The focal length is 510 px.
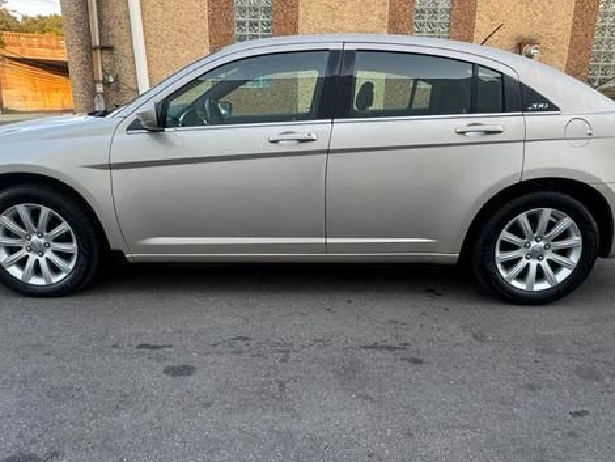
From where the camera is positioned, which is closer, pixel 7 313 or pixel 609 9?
pixel 7 313

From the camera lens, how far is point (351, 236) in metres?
3.40

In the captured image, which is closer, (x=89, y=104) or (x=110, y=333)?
(x=110, y=333)

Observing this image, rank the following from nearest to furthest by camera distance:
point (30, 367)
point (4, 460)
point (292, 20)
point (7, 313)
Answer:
point (4, 460) → point (30, 367) → point (7, 313) → point (292, 20)

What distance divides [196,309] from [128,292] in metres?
0.61

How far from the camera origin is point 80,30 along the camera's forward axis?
10.1m

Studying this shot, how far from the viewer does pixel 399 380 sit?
257 centimetres

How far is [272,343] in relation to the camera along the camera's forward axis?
9.59 feet

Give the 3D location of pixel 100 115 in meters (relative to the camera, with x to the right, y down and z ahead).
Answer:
(-1.47, -0.81, 3.64)

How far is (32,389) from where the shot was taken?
245cm

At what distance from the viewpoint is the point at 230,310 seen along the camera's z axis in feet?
10.9

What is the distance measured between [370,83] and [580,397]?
84.5 inches

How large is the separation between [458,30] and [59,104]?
4186 centimetres

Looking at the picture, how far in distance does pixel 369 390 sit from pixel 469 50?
2.30 metres

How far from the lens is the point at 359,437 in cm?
214

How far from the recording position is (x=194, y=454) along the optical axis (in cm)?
202

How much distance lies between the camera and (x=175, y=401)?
2371 millimetres

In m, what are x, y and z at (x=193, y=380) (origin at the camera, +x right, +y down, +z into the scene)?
(-0.57, 0.75, 2.54)

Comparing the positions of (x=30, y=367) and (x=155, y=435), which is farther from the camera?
(x=30, y=367)

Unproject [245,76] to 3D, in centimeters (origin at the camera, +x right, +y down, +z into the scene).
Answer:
(-42, -104, 348)

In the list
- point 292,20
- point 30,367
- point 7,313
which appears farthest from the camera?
point 292,20

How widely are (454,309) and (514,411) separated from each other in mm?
1110

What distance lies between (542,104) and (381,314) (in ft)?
5.54
